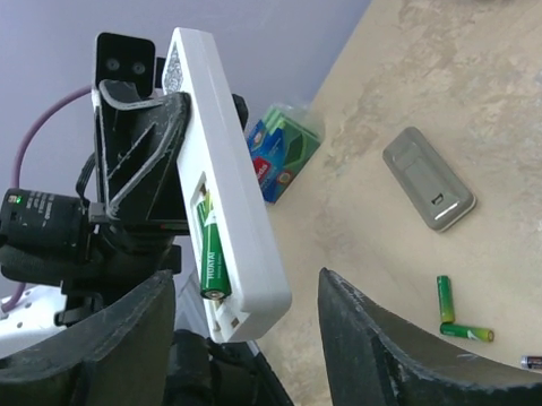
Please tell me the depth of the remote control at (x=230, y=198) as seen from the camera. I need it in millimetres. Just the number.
160
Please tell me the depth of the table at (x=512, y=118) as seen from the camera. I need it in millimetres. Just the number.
430
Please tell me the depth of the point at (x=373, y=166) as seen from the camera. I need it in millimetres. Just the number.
549
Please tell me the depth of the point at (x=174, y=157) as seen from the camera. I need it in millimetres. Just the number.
204
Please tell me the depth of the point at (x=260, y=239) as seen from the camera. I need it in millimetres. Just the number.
154
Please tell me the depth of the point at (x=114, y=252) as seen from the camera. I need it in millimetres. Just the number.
314
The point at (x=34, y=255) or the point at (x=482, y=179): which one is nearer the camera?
point at (x=34, y=255)
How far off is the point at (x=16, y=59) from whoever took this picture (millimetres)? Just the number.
570
